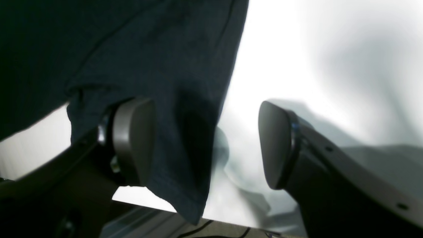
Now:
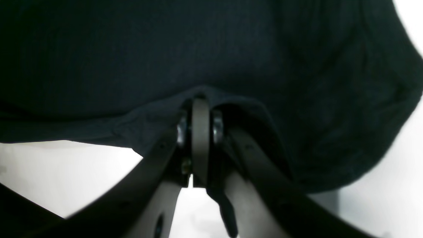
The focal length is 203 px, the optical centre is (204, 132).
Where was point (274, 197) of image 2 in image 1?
on the gripper
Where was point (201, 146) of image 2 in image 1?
moved
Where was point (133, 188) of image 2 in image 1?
on the gripper
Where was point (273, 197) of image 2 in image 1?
on the gripper
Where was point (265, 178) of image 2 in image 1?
on the gripper
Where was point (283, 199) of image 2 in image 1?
on the gripper
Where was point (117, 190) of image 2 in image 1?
on the gripper
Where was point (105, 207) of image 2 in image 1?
on the gripper
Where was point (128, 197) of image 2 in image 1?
on the gripper
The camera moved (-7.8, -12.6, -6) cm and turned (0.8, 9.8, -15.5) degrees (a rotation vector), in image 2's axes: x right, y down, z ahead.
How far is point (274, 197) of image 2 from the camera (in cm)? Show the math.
Same point in image 1: it moves with the camera, so can't triangulate
Estimated depth ~ 6.0 cm
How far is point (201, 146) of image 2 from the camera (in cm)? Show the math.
Same point in image 1: it moved, so can't triangulate
Estimated depth ~ 9.4 cm
